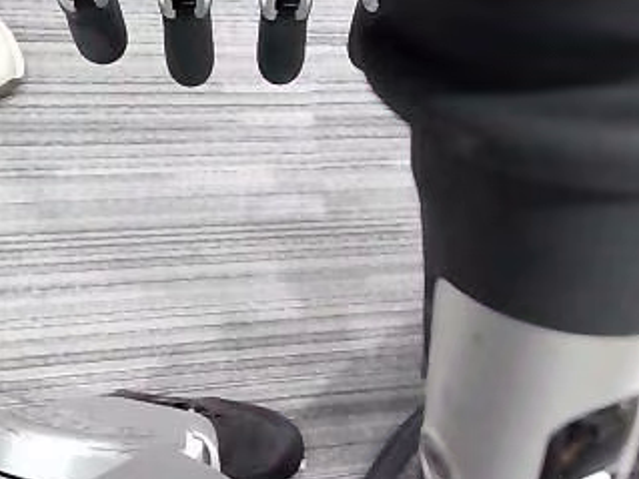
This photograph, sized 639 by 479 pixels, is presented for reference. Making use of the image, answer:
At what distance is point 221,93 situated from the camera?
61.7 centimetres

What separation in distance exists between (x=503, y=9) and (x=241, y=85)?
1.955ft

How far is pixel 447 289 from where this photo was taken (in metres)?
0.080

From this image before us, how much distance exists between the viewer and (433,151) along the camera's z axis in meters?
0.070

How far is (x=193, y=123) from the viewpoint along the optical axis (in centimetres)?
59.9

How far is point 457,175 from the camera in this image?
0.068 m

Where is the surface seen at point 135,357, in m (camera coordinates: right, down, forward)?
(-0.161, 0.103, 0.519)

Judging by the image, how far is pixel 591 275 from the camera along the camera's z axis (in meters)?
0.068

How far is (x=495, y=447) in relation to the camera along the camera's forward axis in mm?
86

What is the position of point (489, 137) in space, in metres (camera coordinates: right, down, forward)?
(0.017, -0.010, 0.063)

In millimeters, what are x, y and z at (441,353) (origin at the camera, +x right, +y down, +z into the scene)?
(17, 16, 86)

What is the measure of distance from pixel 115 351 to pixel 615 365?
1.629 feet

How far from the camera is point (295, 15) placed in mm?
169

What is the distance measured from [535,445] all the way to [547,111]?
4.7cm

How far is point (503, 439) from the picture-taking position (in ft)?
0.278
